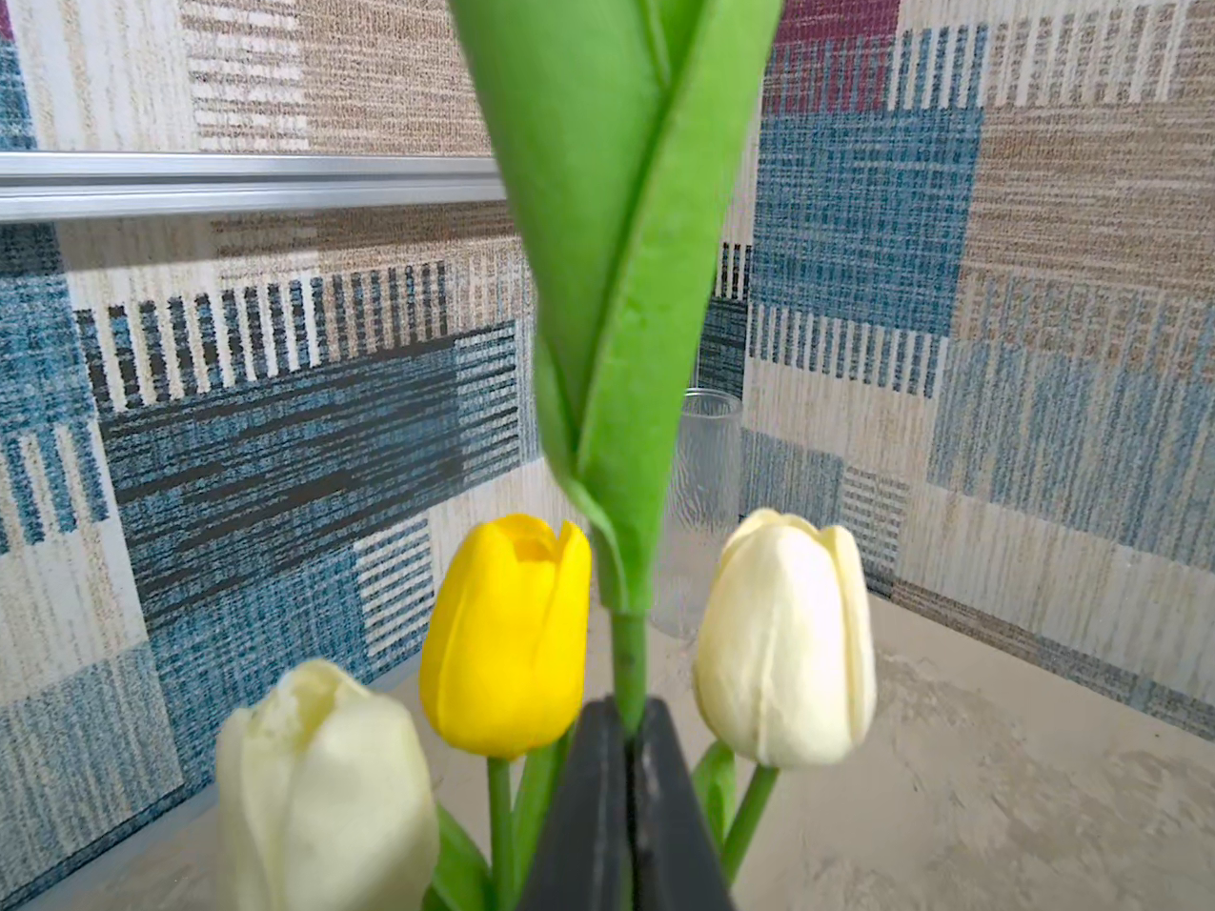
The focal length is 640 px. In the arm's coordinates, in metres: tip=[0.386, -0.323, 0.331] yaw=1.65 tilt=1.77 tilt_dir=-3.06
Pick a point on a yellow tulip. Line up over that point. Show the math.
Yellow tulip: at (509, 619)
Going straight down, the gripper lands at: (617, 738)
Gap right in the image ≈ -0.022 m
Gap up in the image ≈ 0.032 m
Image right, in the arm's axes = (cos(yaw), sin(yaw)) = (cos(1.65), sin(1.65)) = (-0.079, 0.997)
Image up, in the arm's axes = (-sin(yaw), cos(yaw)) = (-0.997, -0.079)
Move = gap right * image right + gap up * image up = -0.022 * (-0.079, 0.997) + 0.032 * (-0.997, -0.079) = (-0.030, -0.024) m
Target = tip + move = (0.386, -0.323) + (-0.030, -0.024) = (0.356, -0.347) m
Length of the move = sqrt((-0.030)^2 + (-0.024)^2) = 0.038 m
Lined up before the move (within 0.02 m)? 0.038 >= 0.02, so no
